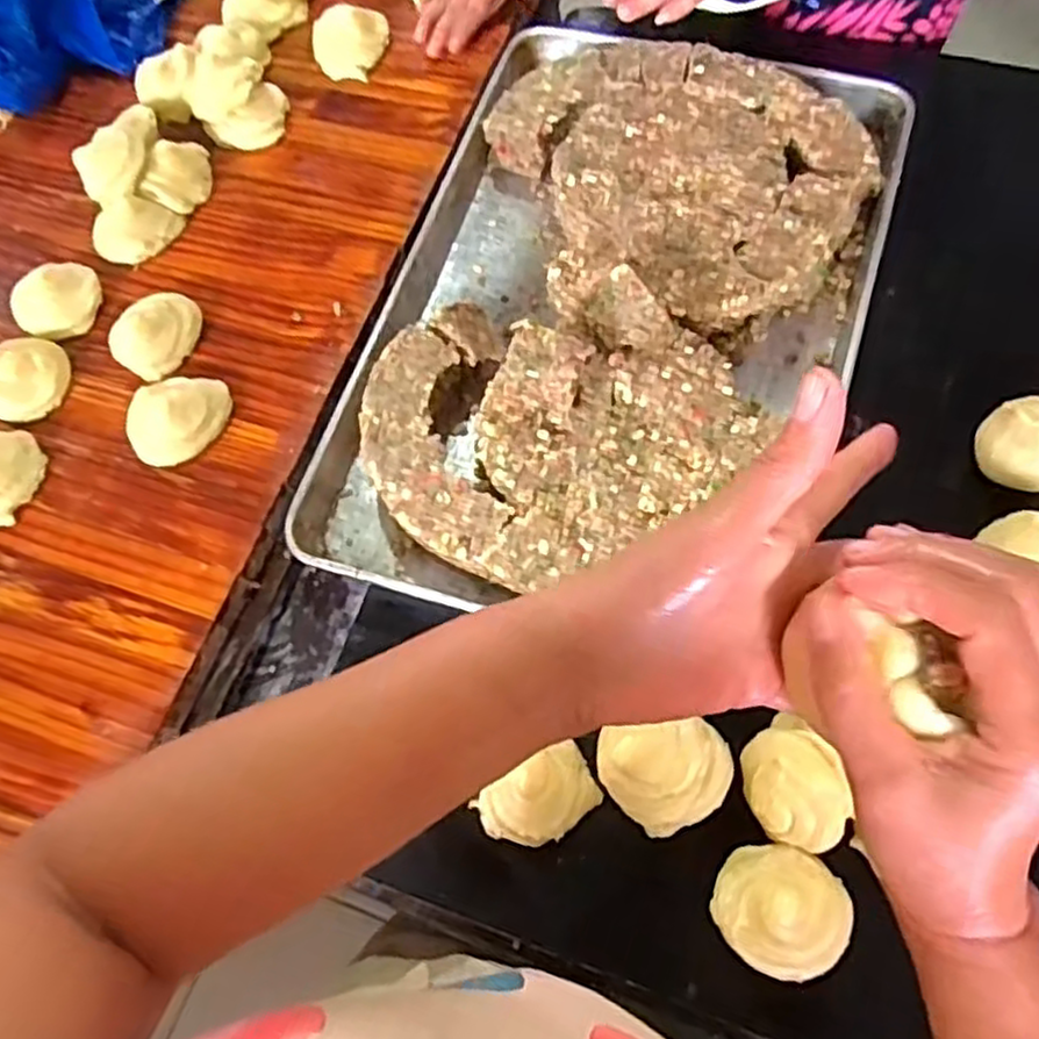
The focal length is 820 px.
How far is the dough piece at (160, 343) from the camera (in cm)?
74.1
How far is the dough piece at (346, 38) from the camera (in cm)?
84.7
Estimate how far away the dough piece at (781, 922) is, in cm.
54.9
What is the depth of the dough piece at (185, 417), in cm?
69.8
